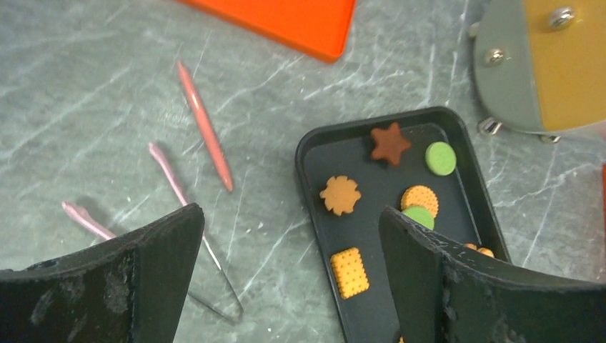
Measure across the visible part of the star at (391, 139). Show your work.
Real size ~ 4.9 cm
Edge pixels: (391, 123), (391, 164)
Size in pixels = 164 - 123 = 41 px
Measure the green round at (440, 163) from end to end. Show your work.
Real size ~ 4.4 cm
Edge pixels: (440, 141), (440, 175)
Size in pixels = 175 - 141 = 34 px
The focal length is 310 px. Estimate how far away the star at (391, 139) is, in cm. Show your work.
Depth = focal length * real size / size in pixels = 310 * 4.9 / 41 = 37.0 cm
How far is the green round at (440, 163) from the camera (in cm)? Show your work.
Depth = focal length * real size / size in pixels = 310 * 4.4 / 34 = 40.1 cm
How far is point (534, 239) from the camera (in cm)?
43.3
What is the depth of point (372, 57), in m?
0.404
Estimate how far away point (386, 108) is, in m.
0.395
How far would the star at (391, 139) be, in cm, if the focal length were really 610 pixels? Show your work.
Depth = focal length * real size / size in pixels = 610 * 4.9 / 41 = 72.9 cm
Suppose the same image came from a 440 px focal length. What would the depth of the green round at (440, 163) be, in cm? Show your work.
Depth = focal length * real size / size in pixels = 440 * 4.4 / 34 = 56.9 cm
